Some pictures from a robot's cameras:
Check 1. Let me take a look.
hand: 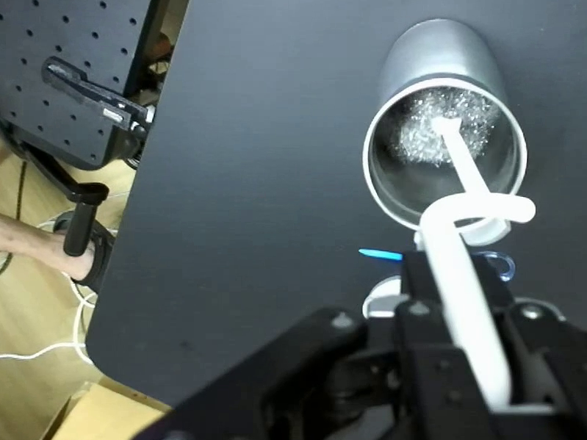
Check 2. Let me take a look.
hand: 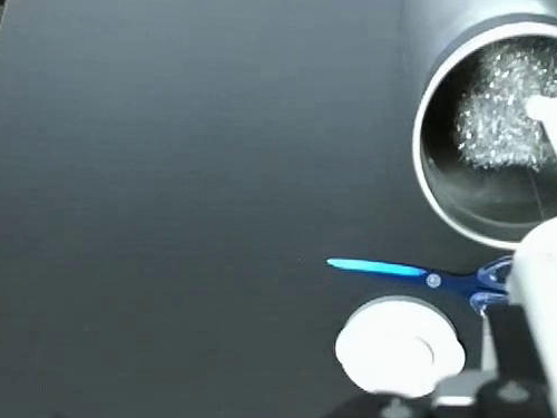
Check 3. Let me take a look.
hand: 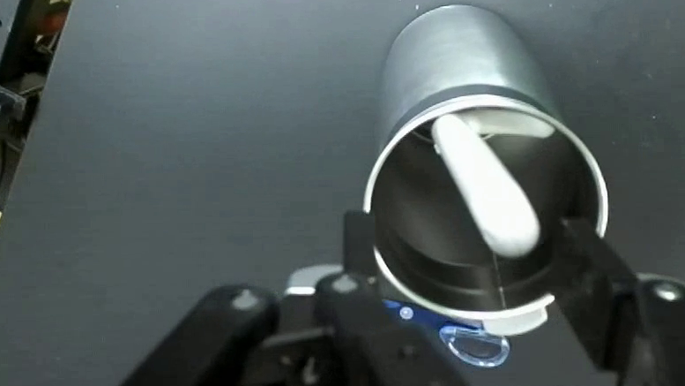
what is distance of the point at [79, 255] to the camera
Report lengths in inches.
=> 20.9
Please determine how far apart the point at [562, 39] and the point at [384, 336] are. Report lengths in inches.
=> 14.5
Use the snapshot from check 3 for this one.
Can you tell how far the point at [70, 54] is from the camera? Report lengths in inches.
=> 18.3
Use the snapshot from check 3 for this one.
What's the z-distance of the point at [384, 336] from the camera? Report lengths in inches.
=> 4.0
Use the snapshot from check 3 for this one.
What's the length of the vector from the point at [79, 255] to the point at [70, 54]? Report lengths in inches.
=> 6.5
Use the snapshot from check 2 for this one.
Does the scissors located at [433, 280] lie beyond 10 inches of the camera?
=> yep
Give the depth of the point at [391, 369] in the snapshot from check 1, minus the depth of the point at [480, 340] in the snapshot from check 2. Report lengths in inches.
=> -18.5
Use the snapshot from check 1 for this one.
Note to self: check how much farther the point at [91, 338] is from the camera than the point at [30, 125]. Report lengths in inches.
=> 4.9
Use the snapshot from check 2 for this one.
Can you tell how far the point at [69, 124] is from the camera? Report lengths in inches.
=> 22.3
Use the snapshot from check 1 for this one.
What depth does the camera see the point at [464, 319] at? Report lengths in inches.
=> 5.0
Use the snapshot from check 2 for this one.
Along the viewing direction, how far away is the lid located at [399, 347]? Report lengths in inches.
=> 23.0
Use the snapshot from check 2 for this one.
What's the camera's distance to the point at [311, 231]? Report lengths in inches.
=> 22.5
